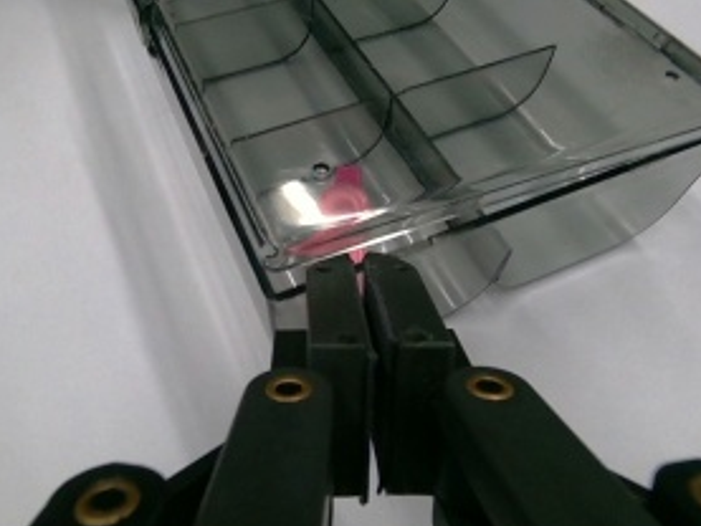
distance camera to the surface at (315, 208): 0.16 m
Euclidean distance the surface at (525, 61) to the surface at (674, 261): 0.08 m
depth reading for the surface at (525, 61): 0.18 m
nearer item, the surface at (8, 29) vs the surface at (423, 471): the surface at (423, 471)
